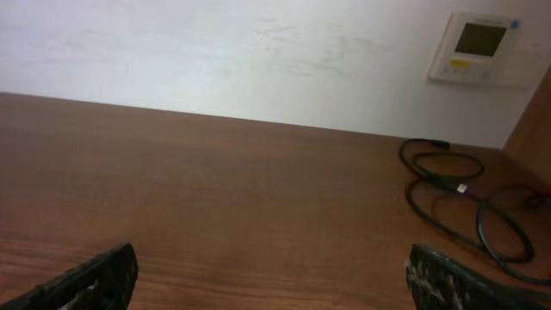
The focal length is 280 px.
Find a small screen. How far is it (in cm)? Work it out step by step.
Position in the image: (477, 46)
Edge pixels: (478, 55), (483, 24)
Size in pixels = √((483 - 478)² + (55 - 24)²) = 31 px
Physical size ≈ 5.6 cm
Distance from the camera = focal length · physical size / size in pixels = 280 · 5.6 / 31 = 50.6 cm
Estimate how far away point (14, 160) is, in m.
0.394
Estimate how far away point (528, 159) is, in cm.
59.6
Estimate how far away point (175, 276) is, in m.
0.268
